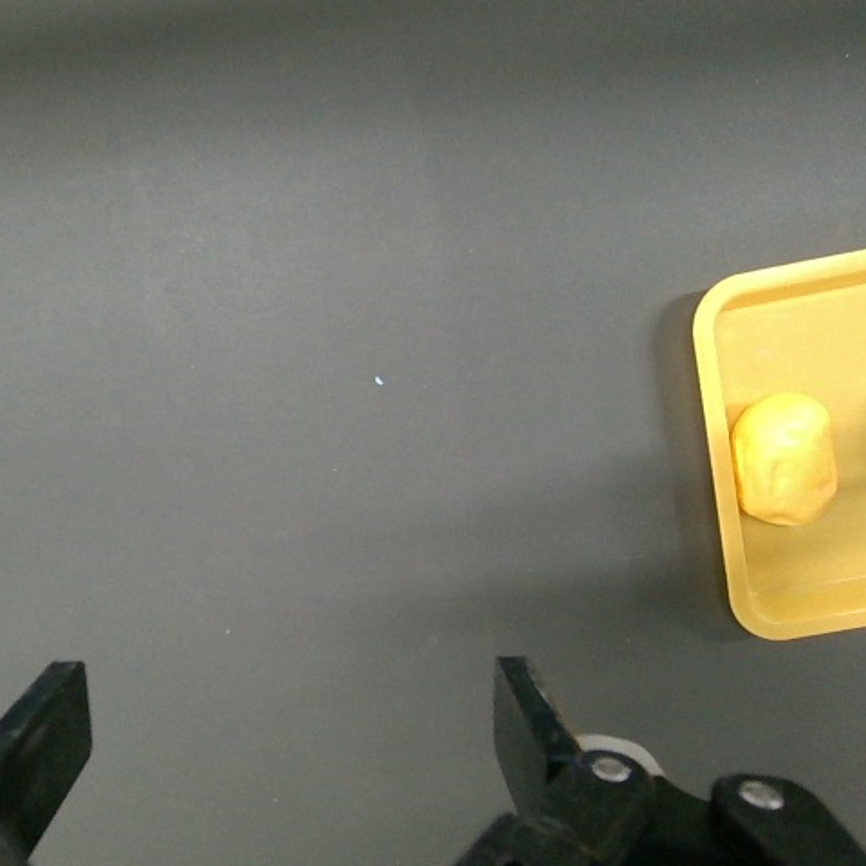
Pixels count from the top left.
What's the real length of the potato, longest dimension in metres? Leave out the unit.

0.091

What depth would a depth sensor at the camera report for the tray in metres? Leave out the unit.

0.497

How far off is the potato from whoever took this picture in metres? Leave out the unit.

0.460

